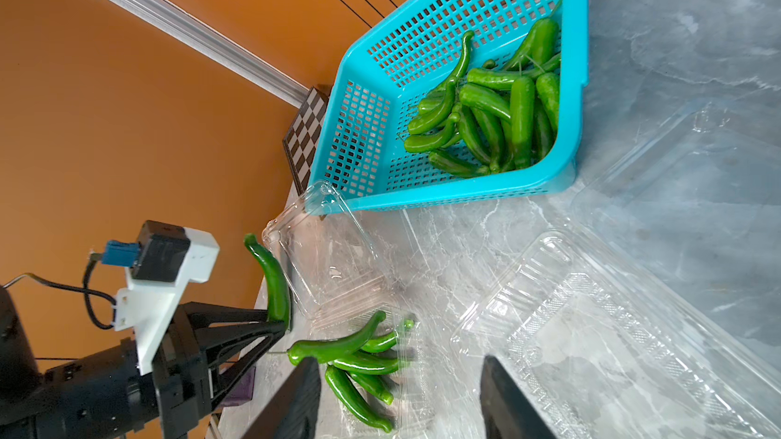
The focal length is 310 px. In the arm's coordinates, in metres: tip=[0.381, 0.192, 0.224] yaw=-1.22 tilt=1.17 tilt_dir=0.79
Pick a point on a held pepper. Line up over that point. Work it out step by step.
Held pepper: pixel (274, 280)
Spot straight below the gripper: (610, 383)
Error right in the picture: about -0.219 m
Error up in the picture: about 0.079 m
Picture right, in the arm's axes = (cos(yaw), sin(yaw)) = (cos(-1.22), sin(-1.22)) = (0.344, -0.939)
Picture up, in the arm's axes = (-sin(yaw), cos(yaw)) = (0.939, 0.344)
Move = error right * picture right + error up * picture up = -0.219 * (0.344, -0.939) + 0.079 * (0.939, 0.344) = (-0.001, 0.233) m
Goal = tip + move = (0.381, 0.192) + (-0.001, 0.233) = (0.380, 0.425) m
Distance to move = sqrt((-0.001)^2 + 0.233^2) = 0.233 m
Lined up before moving (within 0.02 m)? 0.233 >= 0.02, so no
